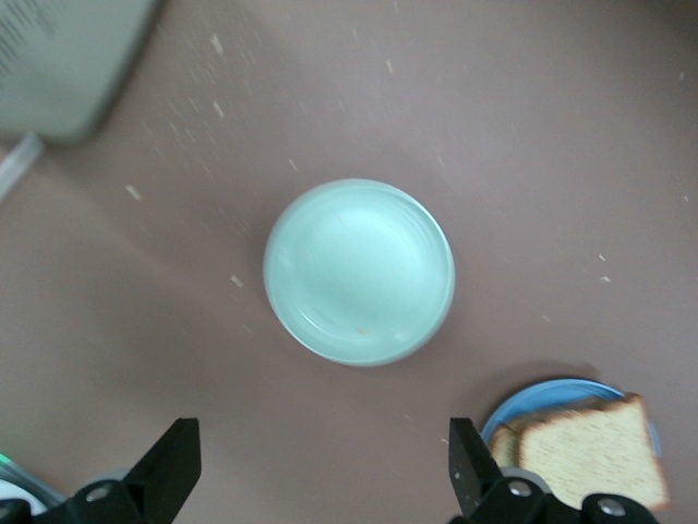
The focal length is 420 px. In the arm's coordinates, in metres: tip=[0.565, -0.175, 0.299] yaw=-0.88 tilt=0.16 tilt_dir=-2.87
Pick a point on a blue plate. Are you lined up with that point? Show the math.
Blue plate: pixel (360, 273)
Going straight down, the gripper lands at: (361, 257)
Gap right in the image ≈ -0.002 m
Gap up in the image ≈ -0.018 m
Image right, in the arm's axes = (cos(yaw), sin(yaw)) = (cos(-0.88), sin(-0.88)) = (0.637, -0.771)
Image up, in the arm's axes = (-sin(yaw), cos(yaw)) = (0.771, 0.637)
Move = gap right · image right + gap up · image up = -0.002 · (0.637, -0.771) + (-0.018) · (0.771, 0.637) = (-0.015, -0.010) m
New position = tip + move = (0.565, -0.175) + (-0.015, -0.010) = (0.550, -0.185) m
Length of the move = √((-0.015)² + (-0.010)²) = 0.018 m
Lined up (within 0.02 m)? 0.018 < 0.02, so yes
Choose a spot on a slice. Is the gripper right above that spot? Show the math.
Slice: pixel (594, 450)
Going straight down, the gripper lands at: (361, 257)
Gap right in the image ≈ 0.254 m
Gap up in the image ≈ -0.207 m
Image right, in the arm's axes = (cos(yaw), sin(yaw)) = (cos(-0.88), sin(-0.88)) = (0.637, -0.771)
Image up, in the arm's axes = (-sin(yaw), cos(yaw)) = (0.771, 0.637)
Move = gap right · image right + gap up · image up = 0.254 · (0.637, -0.771) + (-0.207) · (0.771, 0.637) = (0.002, -0.328) m
New position = tip + move = (0.565, -0.175) + (0.002, -0.328) = (0.567, -0.503) m
Length of the move = √(0.002² + (-0.328)²) = 0.328 m
Lined up (within 0.02 m)? 0.328 ≥ 0.02, so no
